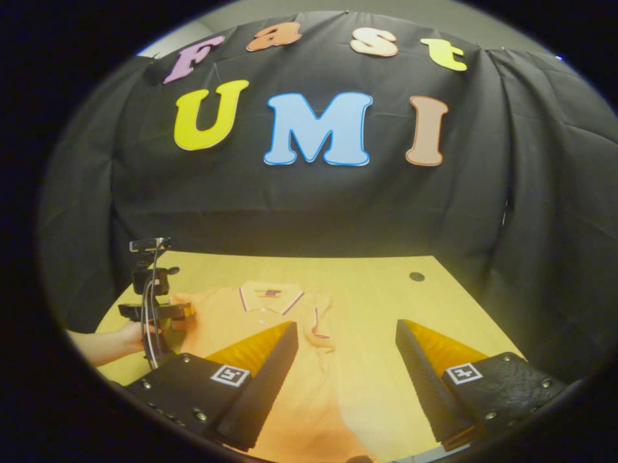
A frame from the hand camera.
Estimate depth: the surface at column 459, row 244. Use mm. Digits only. 642
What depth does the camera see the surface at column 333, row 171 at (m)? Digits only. 0.652
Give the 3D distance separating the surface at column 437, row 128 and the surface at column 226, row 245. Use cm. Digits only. 92.5
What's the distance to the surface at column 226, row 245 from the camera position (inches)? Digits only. 30.0
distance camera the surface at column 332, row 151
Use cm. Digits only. 62.8
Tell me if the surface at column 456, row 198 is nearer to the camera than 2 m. yes
